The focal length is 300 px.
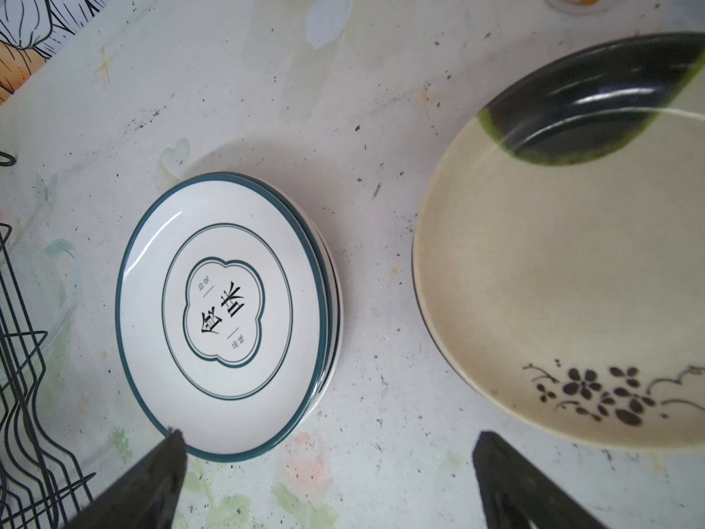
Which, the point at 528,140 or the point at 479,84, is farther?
the point at 479,84

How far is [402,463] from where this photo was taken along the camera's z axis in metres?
0.189

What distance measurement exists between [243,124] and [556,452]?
28.9cm

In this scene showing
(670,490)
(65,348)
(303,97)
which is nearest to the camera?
(670,490)

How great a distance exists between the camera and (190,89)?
0.819 feet

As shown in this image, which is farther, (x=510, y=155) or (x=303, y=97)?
(x=303, y=97)

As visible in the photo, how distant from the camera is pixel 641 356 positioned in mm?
134

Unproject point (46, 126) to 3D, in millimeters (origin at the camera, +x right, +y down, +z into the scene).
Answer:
(-339, -143, 310)

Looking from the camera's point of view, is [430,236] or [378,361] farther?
[378,361]

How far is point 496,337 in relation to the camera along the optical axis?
0.150 metres

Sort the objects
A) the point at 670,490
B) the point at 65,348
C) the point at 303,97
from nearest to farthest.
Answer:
the point at 670,490
the point at 303,97
the point at 65,348

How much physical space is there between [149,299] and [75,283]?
0.478 ft

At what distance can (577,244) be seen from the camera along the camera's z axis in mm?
144

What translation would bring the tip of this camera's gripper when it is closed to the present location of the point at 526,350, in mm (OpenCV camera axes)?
(91, -16, 55)

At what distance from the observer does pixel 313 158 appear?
8.43 inches

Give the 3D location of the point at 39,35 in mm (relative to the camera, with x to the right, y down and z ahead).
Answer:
(-324, -222, 294)

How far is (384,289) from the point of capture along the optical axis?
19.6 cm

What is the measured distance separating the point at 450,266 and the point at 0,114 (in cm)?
54.0

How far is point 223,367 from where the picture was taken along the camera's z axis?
0.205m

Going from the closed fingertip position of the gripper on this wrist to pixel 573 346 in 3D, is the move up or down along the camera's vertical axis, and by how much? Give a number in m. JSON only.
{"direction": "up", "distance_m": 0.020}

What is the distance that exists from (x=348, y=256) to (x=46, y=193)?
36.0cm

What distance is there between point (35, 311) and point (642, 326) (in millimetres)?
520

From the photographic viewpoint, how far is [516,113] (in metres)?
0.142

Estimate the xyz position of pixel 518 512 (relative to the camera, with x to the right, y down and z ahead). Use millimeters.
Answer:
(40, 57, 73)

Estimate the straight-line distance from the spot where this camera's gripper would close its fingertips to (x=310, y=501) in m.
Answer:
0.159

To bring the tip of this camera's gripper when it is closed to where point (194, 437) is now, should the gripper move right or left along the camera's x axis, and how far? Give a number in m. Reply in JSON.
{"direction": "left", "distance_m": 0.106}

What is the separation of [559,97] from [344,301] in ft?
0.482
